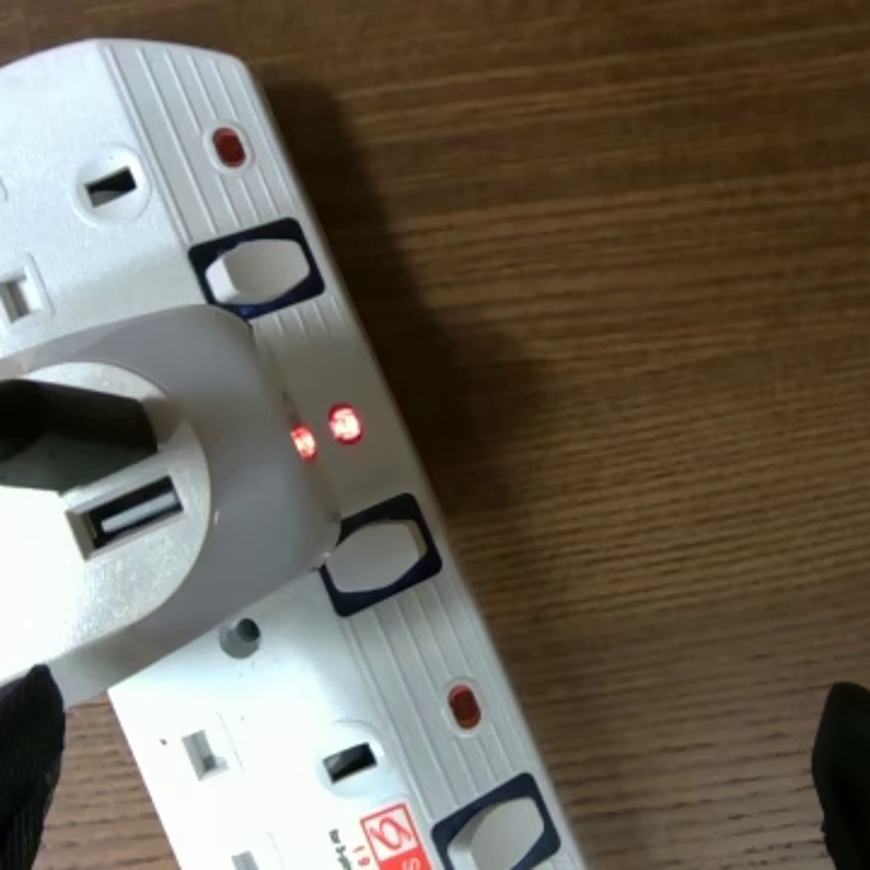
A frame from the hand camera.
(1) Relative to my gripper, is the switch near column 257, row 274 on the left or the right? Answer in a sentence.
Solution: Measured against the claw, the switch near column 257, row 274 lies left.
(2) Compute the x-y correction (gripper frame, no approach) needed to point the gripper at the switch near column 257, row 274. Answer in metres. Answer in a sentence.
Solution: Aligning the claw with the switch near column 257, row 274 in gripper coordinates takes 0.032 m left and 0.039 m up.
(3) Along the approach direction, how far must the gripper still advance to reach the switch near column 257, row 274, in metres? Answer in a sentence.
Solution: The fingertips would draw even with the switch near column 257, row 274 after a forward move of 0.065 m.
